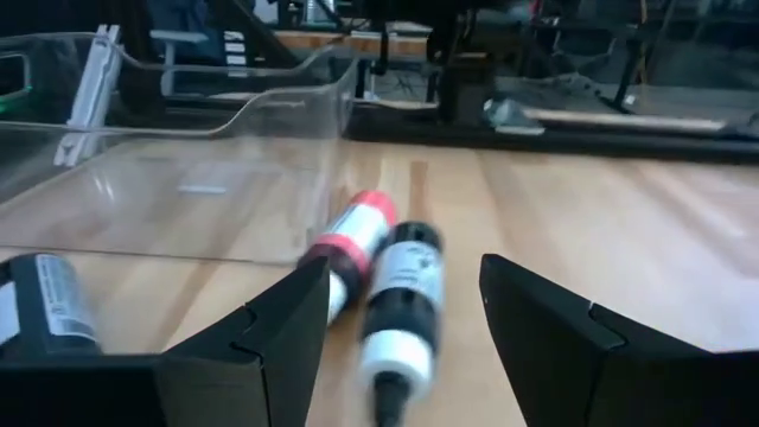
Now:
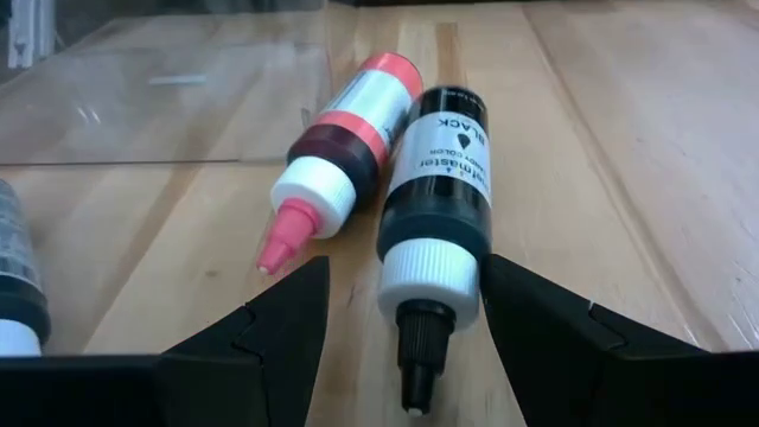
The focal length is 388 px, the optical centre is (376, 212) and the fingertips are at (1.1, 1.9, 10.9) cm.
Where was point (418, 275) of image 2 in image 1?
[389, 354]
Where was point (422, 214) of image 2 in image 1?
[392, 313]
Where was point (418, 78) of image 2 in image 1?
[394, 211]
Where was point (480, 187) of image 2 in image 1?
[433, 297]
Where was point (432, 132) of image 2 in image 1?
[401, 255]
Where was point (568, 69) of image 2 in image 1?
[508, 209]
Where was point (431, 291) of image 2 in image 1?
[397, 366]
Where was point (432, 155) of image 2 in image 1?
[401, 273]
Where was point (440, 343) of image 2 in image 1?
[402, 402]
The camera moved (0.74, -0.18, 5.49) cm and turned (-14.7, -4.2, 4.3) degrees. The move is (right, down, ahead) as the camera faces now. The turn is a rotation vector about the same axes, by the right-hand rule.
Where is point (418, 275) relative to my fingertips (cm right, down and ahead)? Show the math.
In image 1: (389, 354)
Lens distortion: small
Corrected for the turn = (389, 354) rotated by (14.7, 4.2, -4.3) degrees = (423, 247)
Parallax in y = 247 − 275 = -28 px
Pixels from centre = 247 − 212 = 35 px
Depth = (focal length × move down − pixels from centre × move ahead) ÷ parallax = (388 × (-0.18) − 35 × 5.49) ÷ (-28) = (-69.84 − 192.15) ÷ (-28) = -261.99 ÷ (-28) = 9.4 cm
Right of the camera = (x − centre x) × depth ÷ focal length = (418 − 376) × 9.4 ÷ 388 = 1.0 cm
Down from the camera = (y − centre y) × depth ÷ focal length = (275 − 212) × 9.4 ÷ 388 = 1.5 cm
Offset = (right, down, depth) − fingertips = (1.0, 1.5, 9.4) − (1.1, 1.9, 10.9) = (-0.1, -0.4, -1.5) cm
Would the fingertips close on that exact spot? yes
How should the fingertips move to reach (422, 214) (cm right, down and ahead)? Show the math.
In image 1: (392, 313)
Lens distortion: small
Corrected for the turn = (392, 313) rotated by (14.7, 4.2, -4.3) degrees = (423, 209)
Parallax in y = 209 − 214 = -5 px, too small to triangulate
Depth by eye ≈ 10.7 cm
Right of the camera = (x − centre x) × depth ÷ focal length = (422 − 376) × 10.7 ÷ 388 = 1.3 cm
Down from the camera = (y − centre y) × depth ÷ focal length = (214 − 212) × 10.7 ÷ 388 = 0.1 cm
Offset = (right, down, depth) − fingertips = (1.3, 0.1, 10.7) − (1.1, 1.9, 10.9) = (0.2, -1.8, -0.2) cm
Would the fingertips close on that exact spot? maybe
